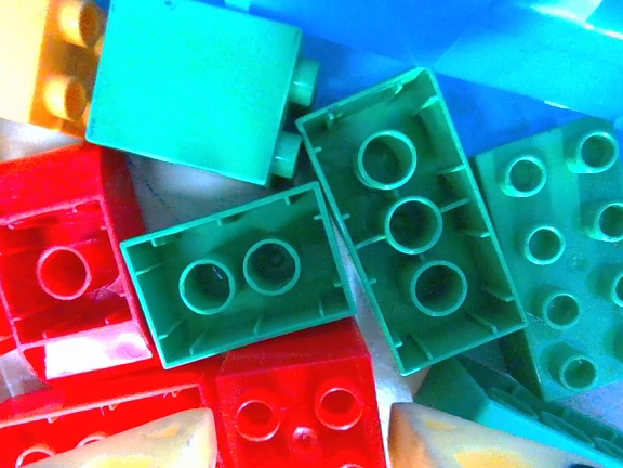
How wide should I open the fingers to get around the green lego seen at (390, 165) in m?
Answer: 0.031 m
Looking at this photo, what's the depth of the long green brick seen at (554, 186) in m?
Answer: 0.099 m
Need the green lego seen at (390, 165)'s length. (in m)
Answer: 0.062 m
